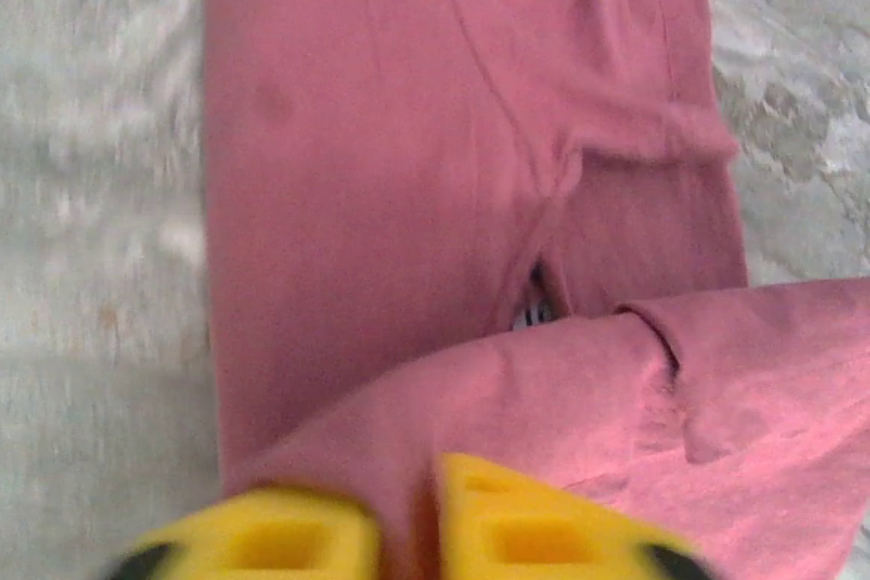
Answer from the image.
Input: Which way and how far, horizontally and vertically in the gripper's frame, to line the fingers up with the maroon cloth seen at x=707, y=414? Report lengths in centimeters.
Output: Right by 7.2 cm; down by 2.0 cm
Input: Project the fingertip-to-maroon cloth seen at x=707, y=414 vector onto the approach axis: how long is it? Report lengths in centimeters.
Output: ~4.3 cm
